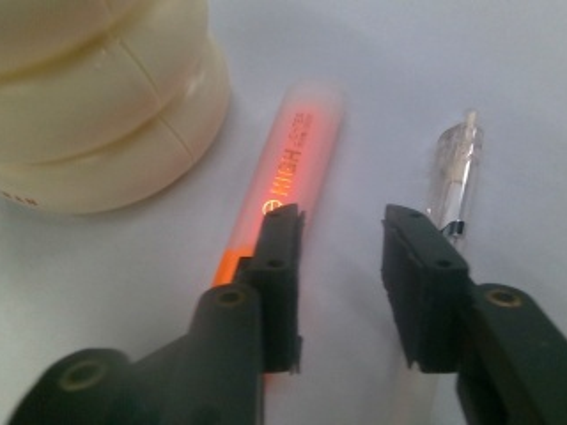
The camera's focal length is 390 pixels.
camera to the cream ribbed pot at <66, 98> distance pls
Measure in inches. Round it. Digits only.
4

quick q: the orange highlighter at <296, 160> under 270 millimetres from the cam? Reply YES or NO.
YES.

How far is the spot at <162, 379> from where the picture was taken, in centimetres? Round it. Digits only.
6

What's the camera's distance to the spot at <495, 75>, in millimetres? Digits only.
165

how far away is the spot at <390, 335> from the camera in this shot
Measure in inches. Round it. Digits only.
5

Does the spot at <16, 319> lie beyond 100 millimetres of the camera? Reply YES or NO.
YES.

